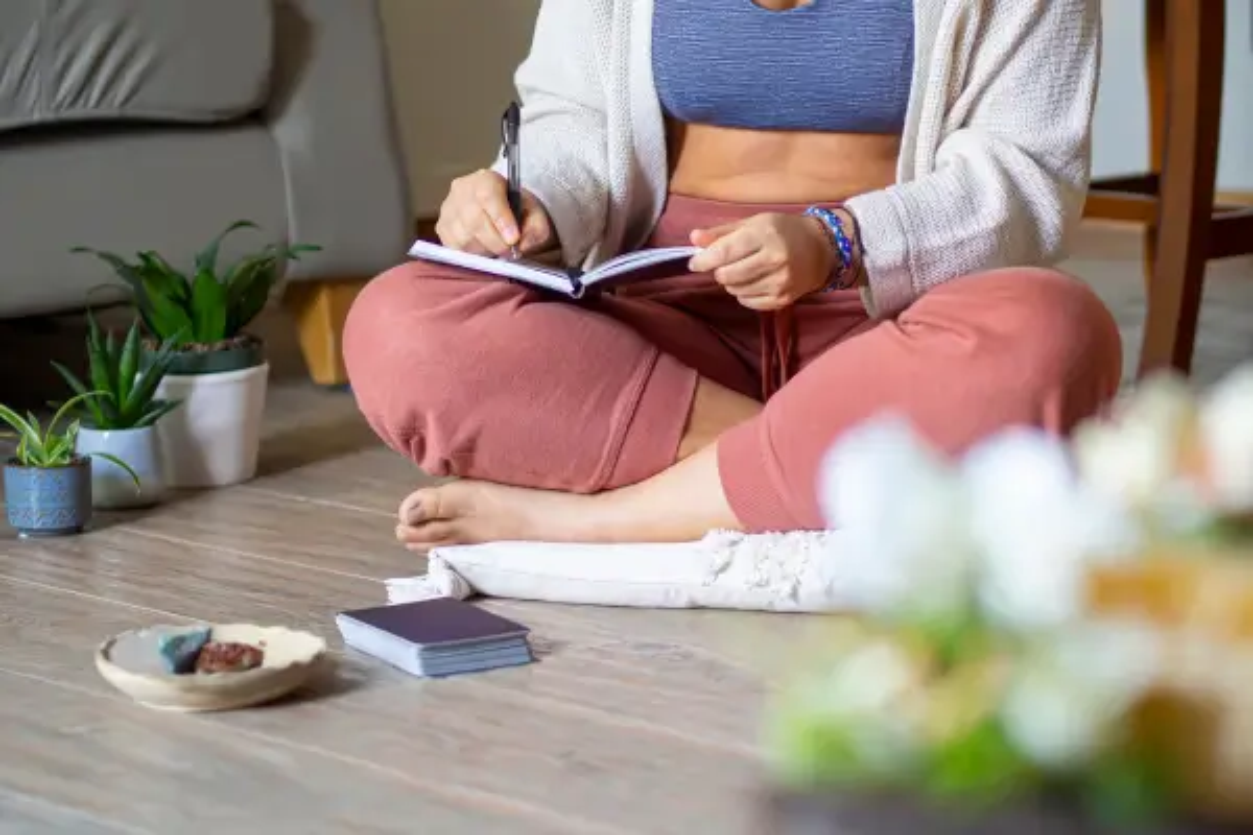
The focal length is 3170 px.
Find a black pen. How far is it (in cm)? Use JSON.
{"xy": [514, 163], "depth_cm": 258.1}
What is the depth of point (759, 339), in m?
2.75
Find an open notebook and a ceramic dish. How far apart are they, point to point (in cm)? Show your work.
Open notebook: at (554, 274), depth ≈ 253.3 cm
Ceramic dish: at (216, 687), depth ≈ 226.4 cm
Difference in the image plane ≈ 38.7 cm
Depth difference = 253.3 - 226.4 = 26.9 cm
Distance = sqrt(difference in the image plane^2 + depth difference^2) = sqrt(38.7^2 + 26.9^2) = 47.1 cm
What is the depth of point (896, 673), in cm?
136.3
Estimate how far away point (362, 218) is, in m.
3.51
